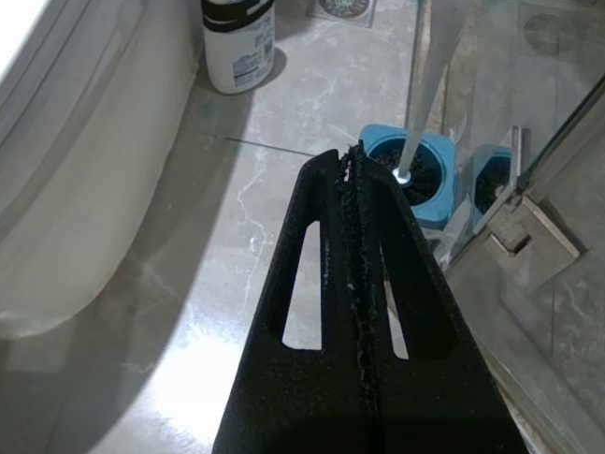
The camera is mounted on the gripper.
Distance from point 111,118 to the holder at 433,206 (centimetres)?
around 30.8 cm
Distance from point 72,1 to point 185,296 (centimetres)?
around 40.6 cm
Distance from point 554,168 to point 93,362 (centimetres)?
around 51.2 cm
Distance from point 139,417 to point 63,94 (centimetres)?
around 39.8 cm
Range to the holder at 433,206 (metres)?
around 0.571 m
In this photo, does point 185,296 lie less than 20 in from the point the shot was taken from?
no
